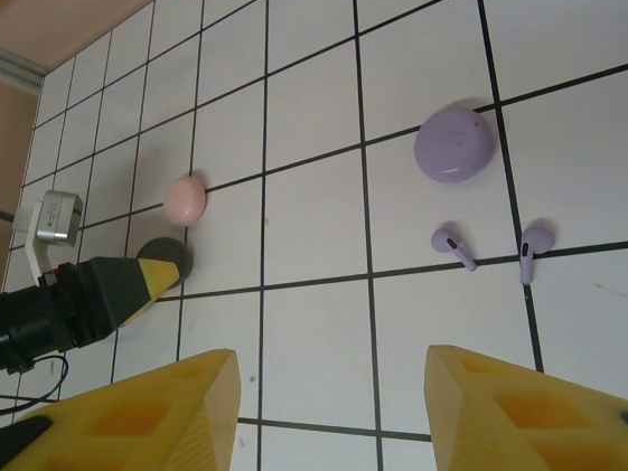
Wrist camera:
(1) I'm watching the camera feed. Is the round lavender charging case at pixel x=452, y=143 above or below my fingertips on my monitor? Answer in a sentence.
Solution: The round lavender charging case at pixel x=452, y=143 appears above the fingertips in the image.
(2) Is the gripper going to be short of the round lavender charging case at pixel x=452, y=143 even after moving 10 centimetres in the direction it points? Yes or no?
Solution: Yes.
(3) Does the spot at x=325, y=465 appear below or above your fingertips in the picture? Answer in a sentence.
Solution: The spot at x=325, y=465 appears below the fingertips in the picture.
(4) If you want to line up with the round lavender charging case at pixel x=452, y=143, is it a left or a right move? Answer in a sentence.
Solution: With the gripper as reference, the round lavender charging case at pixel x=452, y=143 sits to the right.
